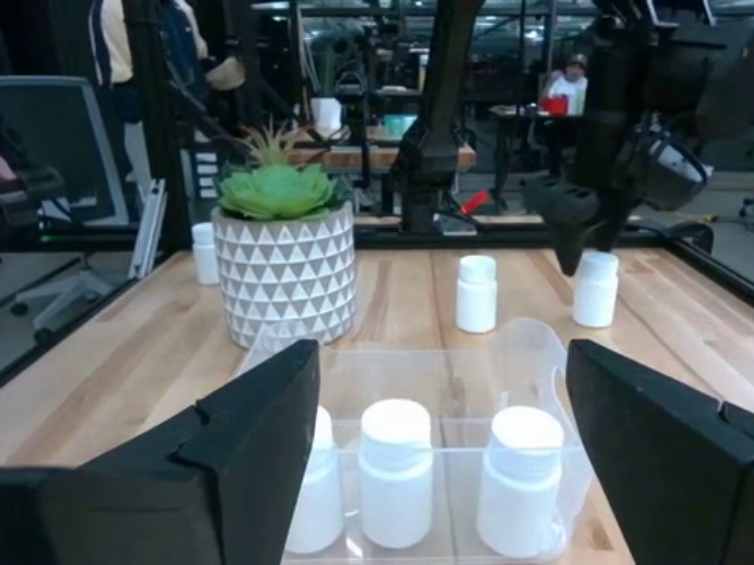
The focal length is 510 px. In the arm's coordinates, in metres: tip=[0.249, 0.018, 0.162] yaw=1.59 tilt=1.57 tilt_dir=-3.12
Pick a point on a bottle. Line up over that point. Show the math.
Bottle: at (395, 452)
Spot straight below the gripper: below the image
Gap right in the image ≈ -0.022 m
Gap up in the image ≈ 0.110 m
Image right, in the arm's axes = (cos(yaw), sin(yaw)) = (cos(1.59), sin(1.59)) = (-0.019, 1.000)
Image up, in the arm's axes = (-sin(yaw), cos(yaw)) = (-1.000, -0.019)
Move = gap right · image right + gap up · image up = -0.022 · (-0.019, 1.000) + 0.110 · (-1.000, -0.019) = (-0.110, -0.024) m
Goal = tip + move = (0.249, 0.018) + (-0.110, -0.024) = (0.139, -0.006) m
Length of the move = √((-0.110)² + (-0.024)²) = 0.113 m
Lined up before the move (within 0.02 m)? 0.113 ≥ 0.02, so no
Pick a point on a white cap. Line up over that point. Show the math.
White cap: at (478, 266)
Spot straight below the gripper: below the image
Gap right in the image ≈ 0.052 m
Gap up in the image ≈ 0.380 m
Image right, in the arm's axes = (cos(yaw), sin(yaw)) = (cos(1.59), sin(1.59)) = (-0.019, 1.000)
Image up, in the arm's axes = (-sin(yaw), cos(yaw)) = (-1.000, -0.019)
Move = gap right · image right + gap up · image up = 0.052 · (-0.019, 1.000) + 0.380 · (-1.000, -0.019) = (-0.381, 0.045) m
Goal = tip + move = (0.249, 0.018) + (-0.381, 0.045) = (-0.132, 0.063) m
Length of the move = √((-0.381)² + 0.045²) = 0.384 m
Lined up before the move (within 0.02 m)? 0.384 ≥ 0.02, so no
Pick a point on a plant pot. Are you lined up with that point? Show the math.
Plant pot: at (286, 259)
Spot straight below the gripper: below the image
Gap right in the image ≈ -0.118 m
Gap up in the image ≈ 0.323 m
Image right, in the arm's axes = (cos(yaw), sin(yaw)) = (cos(1.59), sin(1.59)) = (-0.019, 1.000)
Image up, in the arm's axes = (-sin(yaw), cos(yaw)) = (-1.000, -0.019)
Move = gap right · image right + gap up · image up = -0.118 · (-0.019, 1.000) + 0.323 · (-1.000, -0.019) = (-0.321, -0.124) m
Goal = tip + move = (0.249, 0.018) + (-0.321, -0.124) = (-0.072, -0.106) m
Length of the move = √((-0.321)² + (-0.124)²) = 0.344 m
Lined up (within 0.02 m)? 0.344 ≥ 0.02, so no
